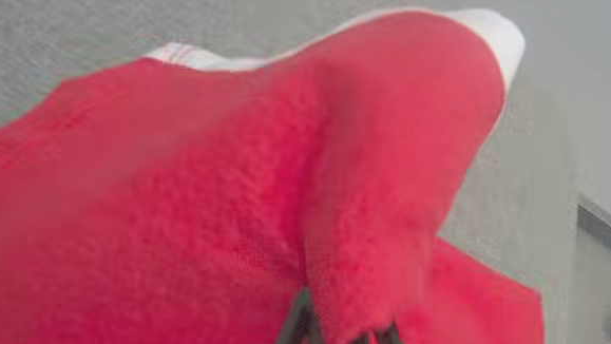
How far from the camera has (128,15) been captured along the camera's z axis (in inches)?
11.07

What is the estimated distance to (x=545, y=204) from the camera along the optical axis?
351 millimetres

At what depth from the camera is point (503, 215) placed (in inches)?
12.84

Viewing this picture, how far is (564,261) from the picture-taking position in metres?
0.327

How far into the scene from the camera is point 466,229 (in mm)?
305

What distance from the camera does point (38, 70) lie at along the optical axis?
241mm

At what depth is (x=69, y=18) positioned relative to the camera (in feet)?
0.865

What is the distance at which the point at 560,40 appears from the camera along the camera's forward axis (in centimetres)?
59.9
